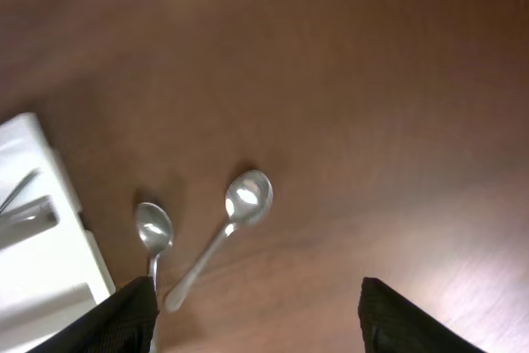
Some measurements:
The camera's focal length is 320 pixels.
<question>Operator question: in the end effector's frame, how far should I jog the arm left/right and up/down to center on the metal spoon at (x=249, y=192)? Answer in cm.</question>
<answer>left: 0.6, then down: 8.3</answer>
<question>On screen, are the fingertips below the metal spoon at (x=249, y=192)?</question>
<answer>yes</answer>
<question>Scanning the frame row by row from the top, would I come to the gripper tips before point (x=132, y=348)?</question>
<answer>yes</answer>
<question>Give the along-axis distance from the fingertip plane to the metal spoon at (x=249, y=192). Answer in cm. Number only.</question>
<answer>22.3</answer>
